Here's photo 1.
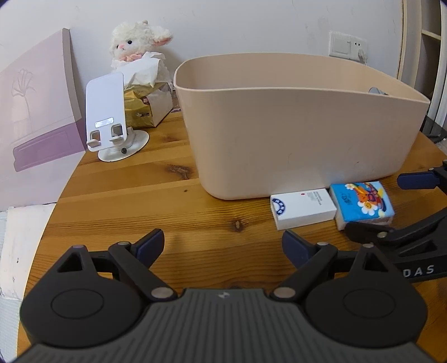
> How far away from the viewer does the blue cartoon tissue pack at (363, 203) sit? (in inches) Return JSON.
{"answer_in": 6.6}
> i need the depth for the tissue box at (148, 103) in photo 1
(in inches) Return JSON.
{"answer_in": 13.1}
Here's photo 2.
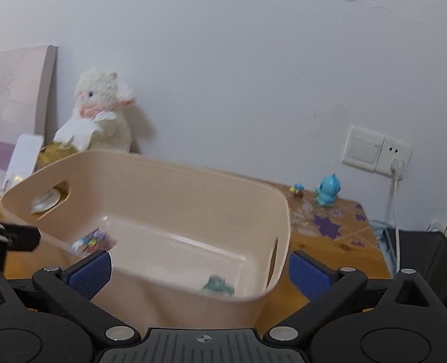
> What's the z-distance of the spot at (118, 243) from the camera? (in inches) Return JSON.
{"answer_in": 14.9}
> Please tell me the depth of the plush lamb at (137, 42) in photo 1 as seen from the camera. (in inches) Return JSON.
{"answer_in": 14.4}
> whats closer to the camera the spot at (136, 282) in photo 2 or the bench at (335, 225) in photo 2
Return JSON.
{"answer": "spot at (136, 282) in photo 2"}
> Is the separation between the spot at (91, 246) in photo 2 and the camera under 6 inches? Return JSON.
{"answer": false}
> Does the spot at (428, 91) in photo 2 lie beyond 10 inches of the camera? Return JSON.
{"answer": true}
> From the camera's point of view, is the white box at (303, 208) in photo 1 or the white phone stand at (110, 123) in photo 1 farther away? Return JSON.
{"answer": "white phone stand"}
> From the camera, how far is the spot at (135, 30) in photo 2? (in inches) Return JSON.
{"answer_in": 22.7}
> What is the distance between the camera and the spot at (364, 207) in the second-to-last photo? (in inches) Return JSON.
{"answer_in": 6.5}
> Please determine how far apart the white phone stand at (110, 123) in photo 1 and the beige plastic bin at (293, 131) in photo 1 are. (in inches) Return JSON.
{"answer_in": 9.7}
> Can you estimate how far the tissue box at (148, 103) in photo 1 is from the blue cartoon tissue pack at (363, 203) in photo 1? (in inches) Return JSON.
{"answer_in": 13.9}
